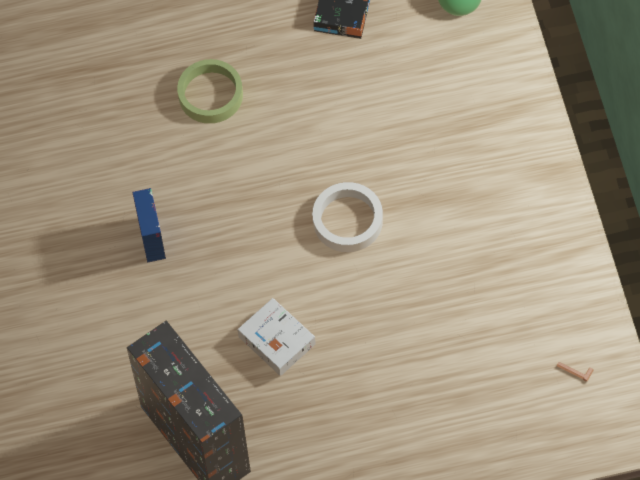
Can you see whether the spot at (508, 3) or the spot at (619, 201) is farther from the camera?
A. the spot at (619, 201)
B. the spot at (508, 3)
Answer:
A.
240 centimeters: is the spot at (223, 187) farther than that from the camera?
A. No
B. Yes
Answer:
B.
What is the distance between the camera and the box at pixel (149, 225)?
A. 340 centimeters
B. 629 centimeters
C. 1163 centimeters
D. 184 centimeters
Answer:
A.
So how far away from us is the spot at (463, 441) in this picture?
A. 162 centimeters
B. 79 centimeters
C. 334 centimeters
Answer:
C.
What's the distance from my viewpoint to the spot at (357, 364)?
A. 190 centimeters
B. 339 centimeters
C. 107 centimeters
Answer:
B.
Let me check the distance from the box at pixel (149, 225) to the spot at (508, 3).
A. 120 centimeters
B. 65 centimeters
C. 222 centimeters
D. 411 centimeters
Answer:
B.
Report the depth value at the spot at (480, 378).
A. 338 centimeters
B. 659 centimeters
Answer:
A.
